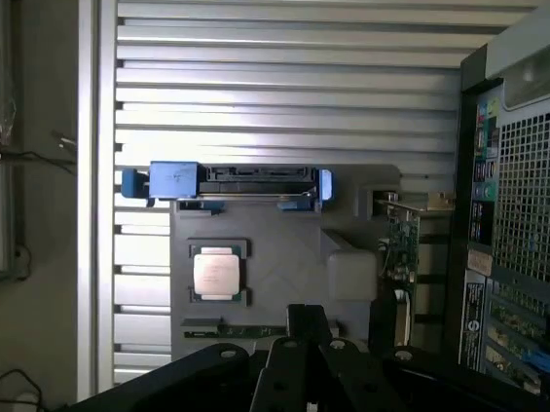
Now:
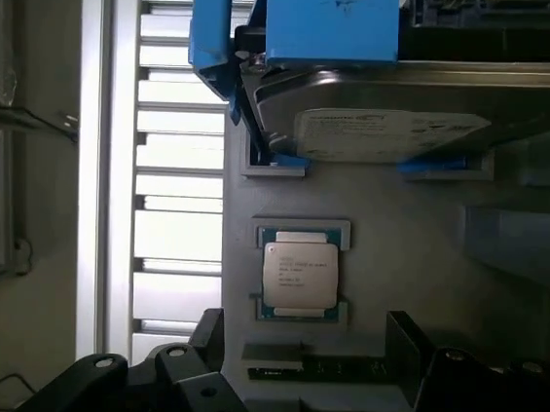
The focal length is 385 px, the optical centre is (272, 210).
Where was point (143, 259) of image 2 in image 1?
[121, 266]
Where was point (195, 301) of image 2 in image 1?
[154, 292]
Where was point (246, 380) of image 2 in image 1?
[183, 339]
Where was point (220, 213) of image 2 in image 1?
[168, 235]
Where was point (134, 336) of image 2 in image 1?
[115, 315]
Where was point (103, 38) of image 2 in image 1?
[92, 125]
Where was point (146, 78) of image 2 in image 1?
[120, 149]
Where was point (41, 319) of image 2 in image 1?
[40, 319]
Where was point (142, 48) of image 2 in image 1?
[117, 130]
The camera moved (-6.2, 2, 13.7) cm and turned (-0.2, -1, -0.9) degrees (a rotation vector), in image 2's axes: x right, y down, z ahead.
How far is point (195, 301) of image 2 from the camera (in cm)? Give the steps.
Same point in image 1: (154, 292)
Lens distortion: small
With the camera's turn undone = (154, 292) rotated by (0.2, 1, 0.9) degrees = (160, 288)
Disparity in x = 160 - 195 = -35 px
Pixels from centre = 160 - 272 = -112 px
Depth = (focal length * move right - pixels from centre * move ahead) / disparity = (385 * (-6.2) - (-112) * 13.7) / (-35) = (-2387 - (-1534.4)) / (-35) = -852.6 / (-35) = 24.4 cm
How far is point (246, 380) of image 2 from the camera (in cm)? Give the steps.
Same point in image 1: (183, 339)
Lens distortion: small
With the camera's turn undone = (183, 339) rotated by (0.2, 1, 0.9) degrees = (188, 336)
Disparity in x = 188 - 246 = -58 px
Pixels from centre = 188 - 272 = -84 px
Depth = (focal length * move right - pixels from centre * move ahead) / disparity = (385 * (-6.2) - (-84) * 13.7) / (-58) = (-2387 - (-1150.8)) / (-58) = -1236.2 / (-58) = 21.3 cm
